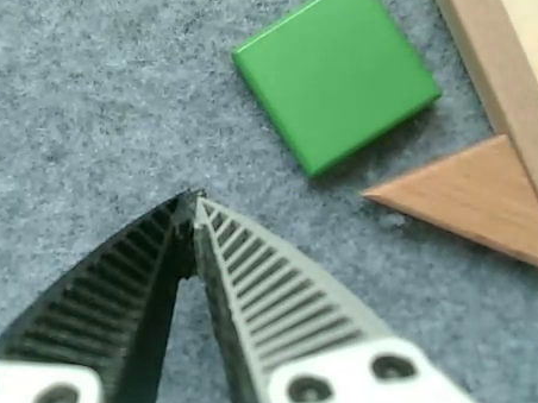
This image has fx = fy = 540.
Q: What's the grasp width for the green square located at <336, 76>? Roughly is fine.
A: 4 cm
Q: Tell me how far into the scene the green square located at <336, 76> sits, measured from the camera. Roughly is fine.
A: 12 cm
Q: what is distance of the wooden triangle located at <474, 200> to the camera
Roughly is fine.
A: 12 cm
